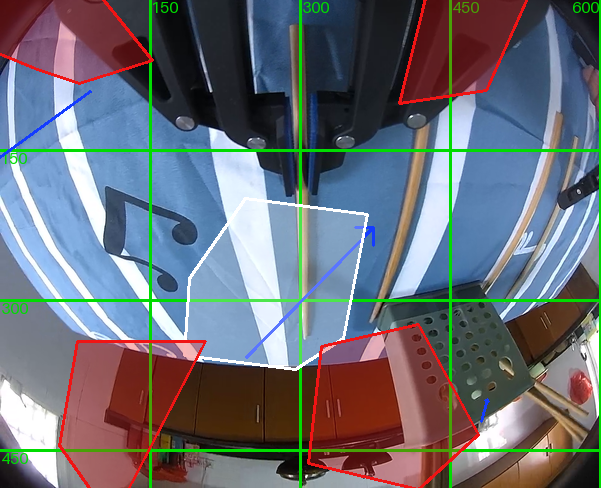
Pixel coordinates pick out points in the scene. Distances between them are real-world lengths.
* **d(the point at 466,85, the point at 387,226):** 12 centimetres
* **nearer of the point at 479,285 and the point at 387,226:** the point at 387,226
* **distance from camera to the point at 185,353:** 28 centimetres
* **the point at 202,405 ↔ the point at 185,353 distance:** 114 centimetres
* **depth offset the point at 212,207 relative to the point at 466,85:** 10 centimetres
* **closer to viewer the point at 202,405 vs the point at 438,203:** the point at 438,203
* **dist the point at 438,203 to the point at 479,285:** 14 centimetres
